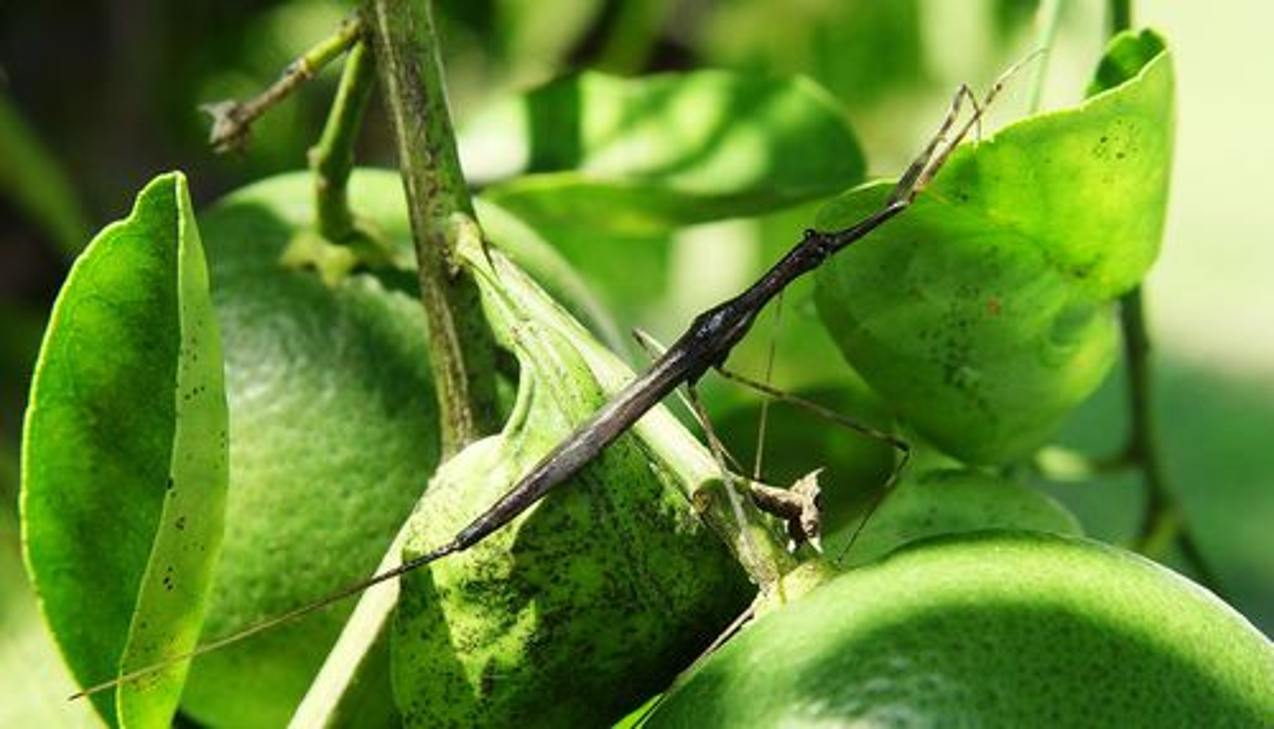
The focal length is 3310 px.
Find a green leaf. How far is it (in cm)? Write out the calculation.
Position in the image: (1007, 268)
Edge pixels: (890, 401), (1170, 59)
Apparent size = sqrt((1170 - 890)^2 + (401 - 59)^2) = 442 px
Physical size: about 3.8 cm
Distance = focal length * physical size / apparent size = 3310 * 3.8 / 442 = 28.5 cm
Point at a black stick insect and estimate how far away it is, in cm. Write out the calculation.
Position in the image: (653, 378)
Edge pixels: (80, 692), (1020, 64)
Apparent size = sqrt((1020 - 80)^2 + (692 - 64)^2) = 1130 px
Physical size: about 8.8 cm
Distance = focal length * physical size / apparent size = 3310 * 8.8 / 1130 = 25.8 cm
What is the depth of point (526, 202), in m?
0.342
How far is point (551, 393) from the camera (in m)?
0.257
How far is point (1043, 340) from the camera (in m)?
0.290
